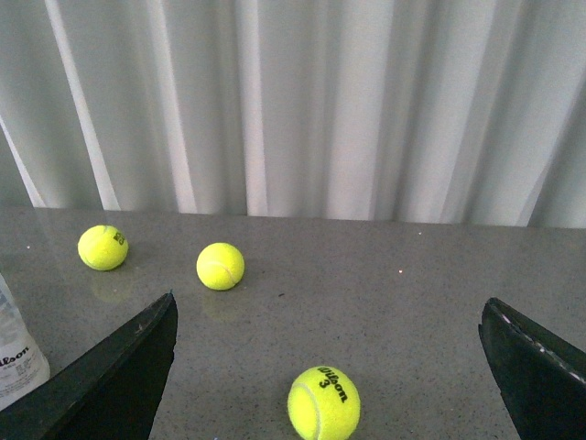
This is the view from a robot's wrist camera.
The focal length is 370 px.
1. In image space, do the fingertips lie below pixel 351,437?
no
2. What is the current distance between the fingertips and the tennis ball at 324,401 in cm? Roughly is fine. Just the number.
25
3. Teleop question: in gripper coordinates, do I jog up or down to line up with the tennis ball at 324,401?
down
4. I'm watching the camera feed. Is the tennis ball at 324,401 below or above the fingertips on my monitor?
below
